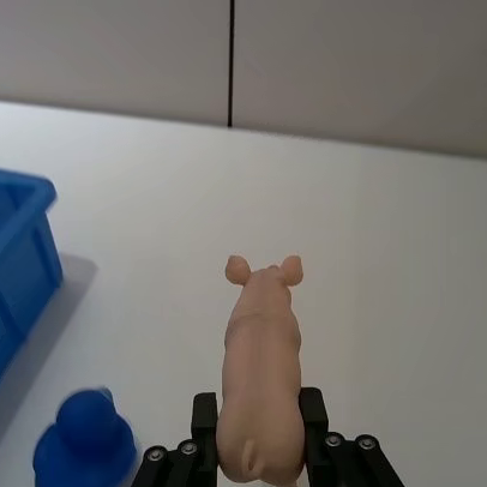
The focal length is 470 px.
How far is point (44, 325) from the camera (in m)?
0.29
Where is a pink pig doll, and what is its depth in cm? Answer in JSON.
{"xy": [260, 348], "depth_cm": 17.0}
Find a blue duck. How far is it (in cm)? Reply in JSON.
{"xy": [84, 450], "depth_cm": 20.5}
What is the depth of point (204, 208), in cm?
38.5
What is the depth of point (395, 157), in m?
0.45
